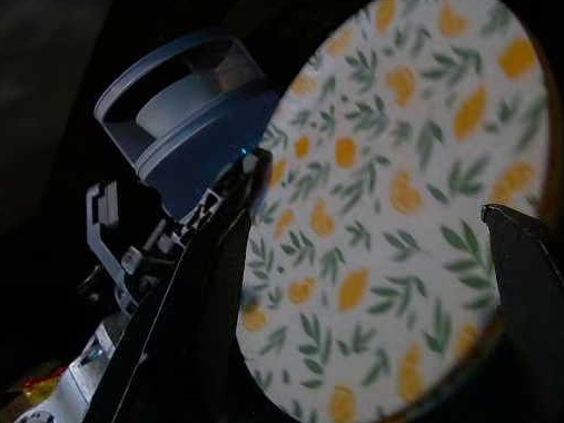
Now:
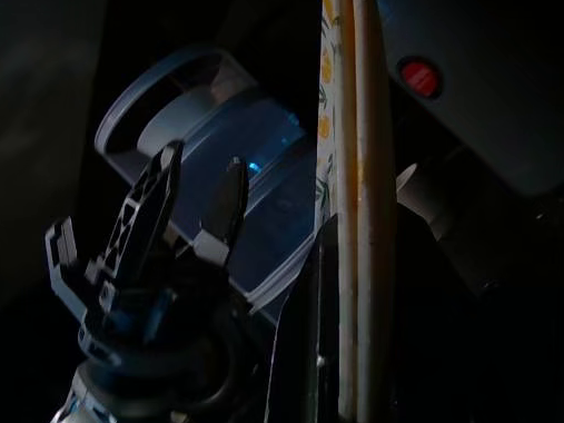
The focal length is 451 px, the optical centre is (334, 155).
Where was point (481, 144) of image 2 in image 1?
hidden
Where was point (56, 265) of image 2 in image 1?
moved
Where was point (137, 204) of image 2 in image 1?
moved
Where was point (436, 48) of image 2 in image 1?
hidden
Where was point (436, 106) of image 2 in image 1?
hidden
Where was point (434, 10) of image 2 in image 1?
hidden
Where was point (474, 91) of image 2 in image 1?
hidden
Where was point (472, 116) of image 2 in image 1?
hidden
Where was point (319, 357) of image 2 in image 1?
on the gripper
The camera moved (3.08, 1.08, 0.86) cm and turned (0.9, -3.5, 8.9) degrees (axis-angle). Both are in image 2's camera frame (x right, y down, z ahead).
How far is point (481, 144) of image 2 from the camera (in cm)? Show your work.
Match in image 1: hidden, so can't triangulate
Depth by eye ≈ 42.0 cm
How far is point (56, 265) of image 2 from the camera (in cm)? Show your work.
Match in image 1: it moved, so can't triangulate
Depth by eye ≈ 23.8 cm
